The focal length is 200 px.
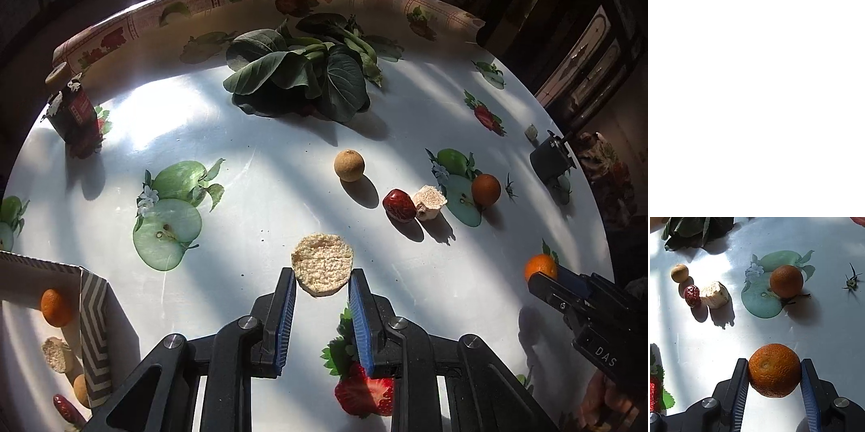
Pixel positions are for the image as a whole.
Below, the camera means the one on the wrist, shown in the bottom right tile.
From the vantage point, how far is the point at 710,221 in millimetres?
272

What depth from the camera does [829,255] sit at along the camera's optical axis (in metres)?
0.20

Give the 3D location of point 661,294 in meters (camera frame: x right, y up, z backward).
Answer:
(-0.137, 0.041, -0.258)

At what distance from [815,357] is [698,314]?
13.5 centimetres

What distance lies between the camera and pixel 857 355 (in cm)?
15.0

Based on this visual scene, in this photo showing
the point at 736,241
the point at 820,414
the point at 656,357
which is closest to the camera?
the point at 820,414

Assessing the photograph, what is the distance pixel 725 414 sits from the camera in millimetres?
77

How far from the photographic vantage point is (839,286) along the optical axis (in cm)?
18.3

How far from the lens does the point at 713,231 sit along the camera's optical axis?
0.28 meters

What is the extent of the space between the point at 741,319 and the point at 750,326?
1.3 centimetres

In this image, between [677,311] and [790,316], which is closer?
[790,316]

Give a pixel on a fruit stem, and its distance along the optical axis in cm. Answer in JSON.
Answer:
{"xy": [851, 282], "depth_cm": 18.0}

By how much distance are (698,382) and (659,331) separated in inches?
3.58

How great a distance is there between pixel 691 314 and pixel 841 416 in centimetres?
19.4

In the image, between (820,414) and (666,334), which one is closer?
(820,414)

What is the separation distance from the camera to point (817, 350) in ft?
0.53

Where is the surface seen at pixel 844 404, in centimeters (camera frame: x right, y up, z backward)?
(3.6, -3.4, -7.4)

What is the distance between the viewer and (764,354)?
4.52 inches
